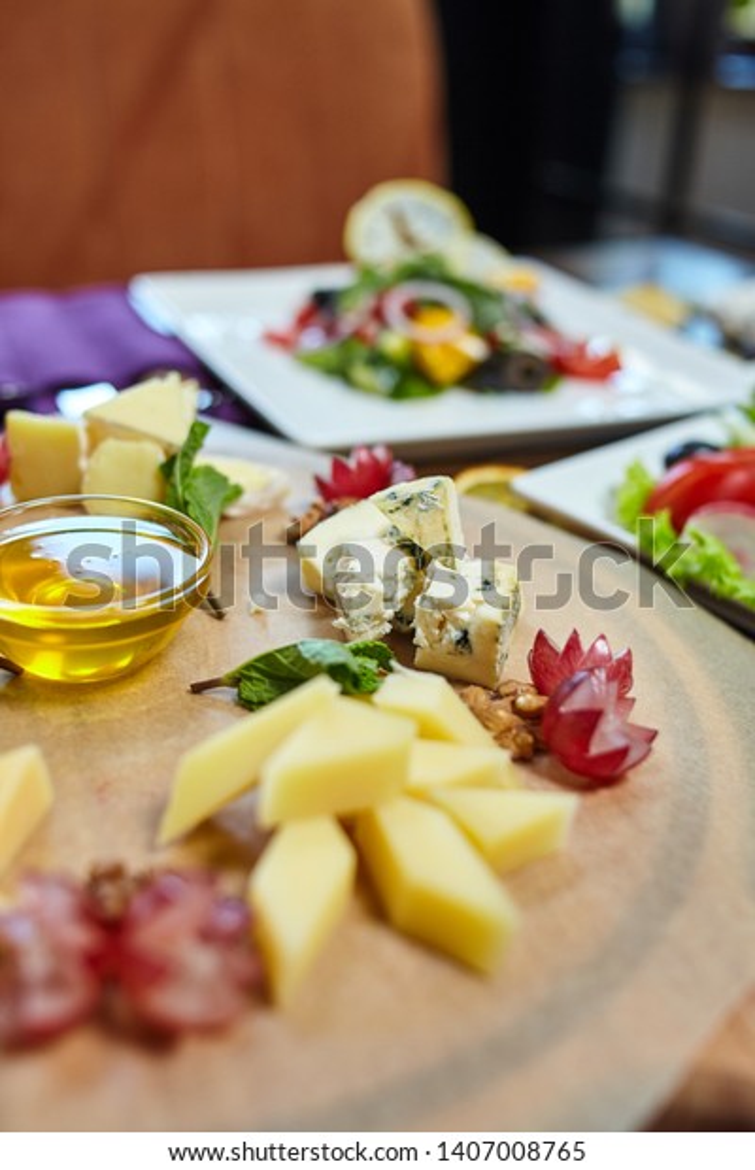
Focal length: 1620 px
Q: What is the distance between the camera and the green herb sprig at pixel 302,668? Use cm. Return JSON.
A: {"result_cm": 44.7}
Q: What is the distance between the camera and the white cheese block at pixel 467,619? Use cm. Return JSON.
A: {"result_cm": 46.3}
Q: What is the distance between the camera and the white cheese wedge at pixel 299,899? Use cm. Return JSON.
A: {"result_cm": 36.9}
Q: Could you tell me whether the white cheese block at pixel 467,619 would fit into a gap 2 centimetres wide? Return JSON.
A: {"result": false}
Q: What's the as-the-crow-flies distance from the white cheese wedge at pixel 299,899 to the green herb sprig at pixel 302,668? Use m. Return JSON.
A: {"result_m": 0.092}
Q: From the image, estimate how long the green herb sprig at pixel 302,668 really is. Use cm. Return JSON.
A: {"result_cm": 5.7}
